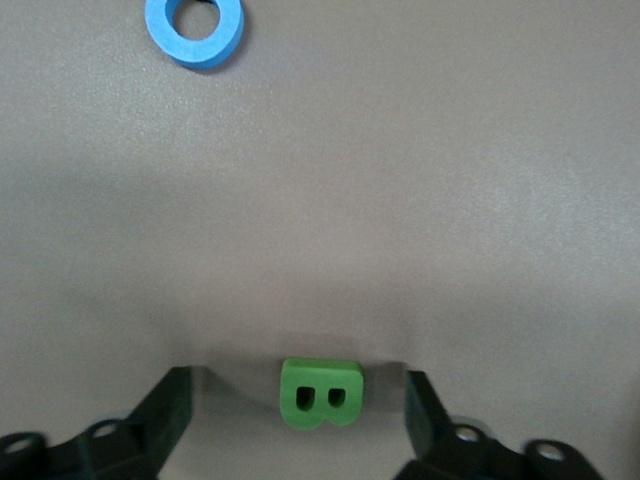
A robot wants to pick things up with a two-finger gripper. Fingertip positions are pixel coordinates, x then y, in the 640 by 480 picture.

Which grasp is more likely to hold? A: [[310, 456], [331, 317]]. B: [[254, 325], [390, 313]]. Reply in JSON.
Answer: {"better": "A", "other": "misses"}

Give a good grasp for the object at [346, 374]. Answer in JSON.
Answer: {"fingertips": [[254, 386], [388, 387]]}

